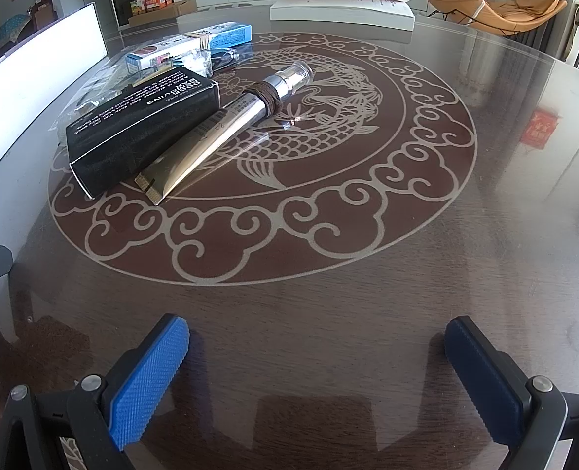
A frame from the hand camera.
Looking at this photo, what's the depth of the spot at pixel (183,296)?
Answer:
0.132 meters
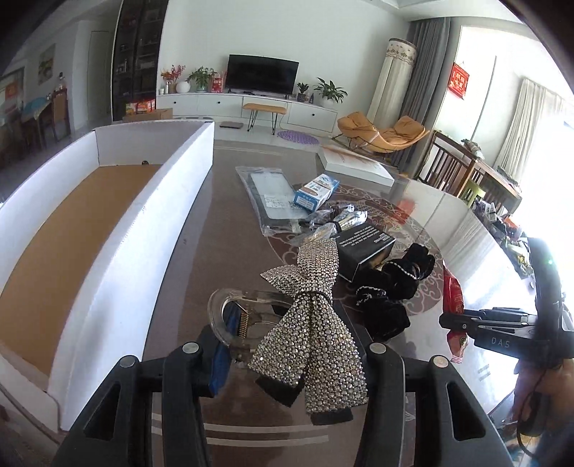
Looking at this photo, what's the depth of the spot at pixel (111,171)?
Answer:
0.354 meters
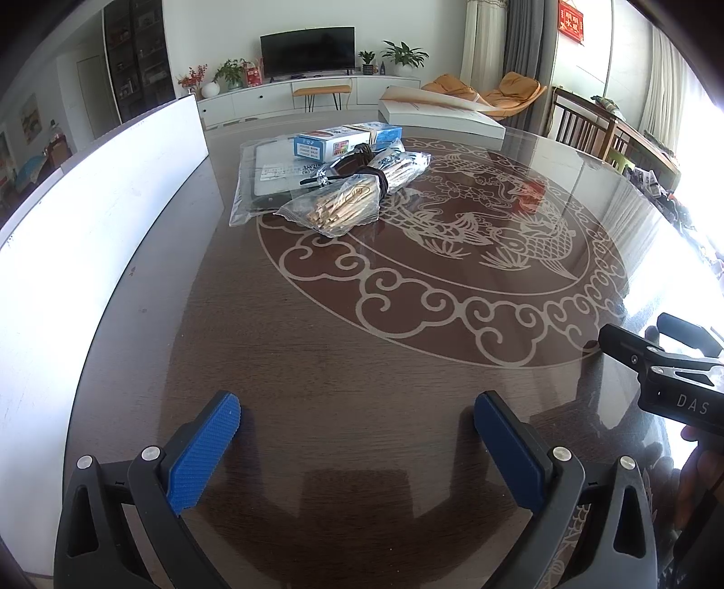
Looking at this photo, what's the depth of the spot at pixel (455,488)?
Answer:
0.088 meters
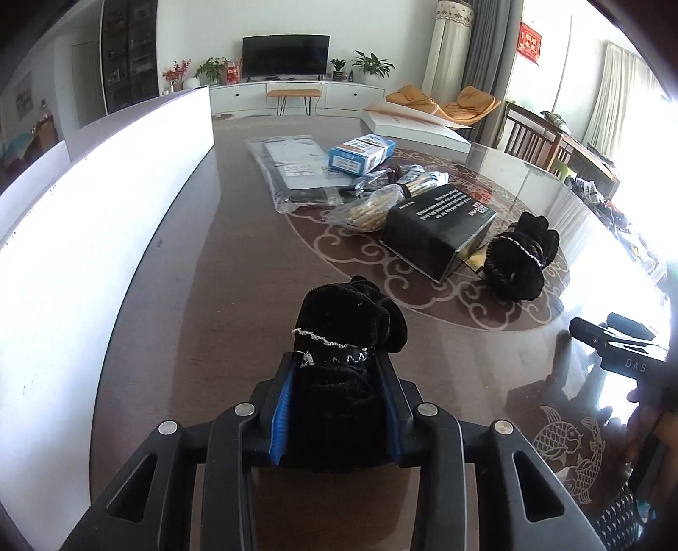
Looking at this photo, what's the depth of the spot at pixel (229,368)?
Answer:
0.123 meters
